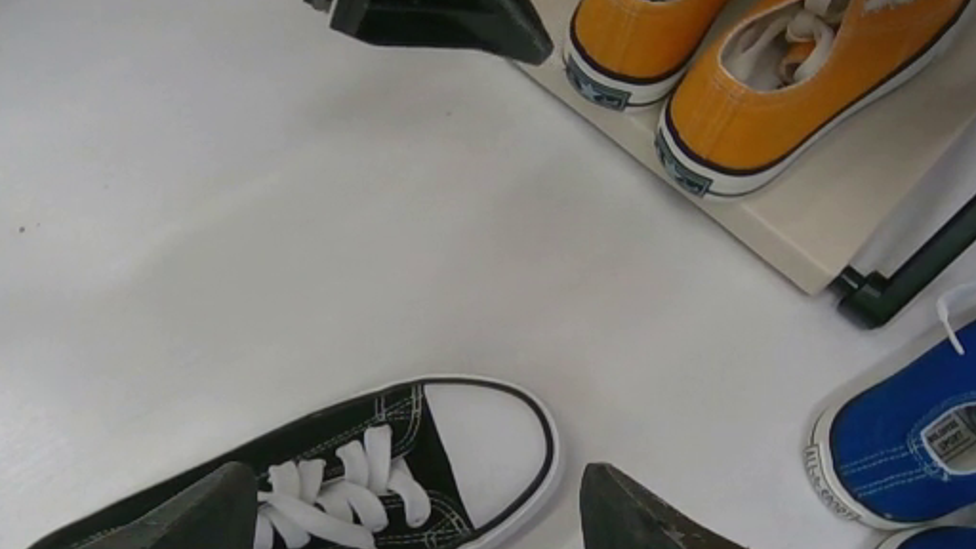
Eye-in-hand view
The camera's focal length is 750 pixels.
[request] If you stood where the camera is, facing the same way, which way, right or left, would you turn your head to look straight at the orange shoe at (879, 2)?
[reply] right
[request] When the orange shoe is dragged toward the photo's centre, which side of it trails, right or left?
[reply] right
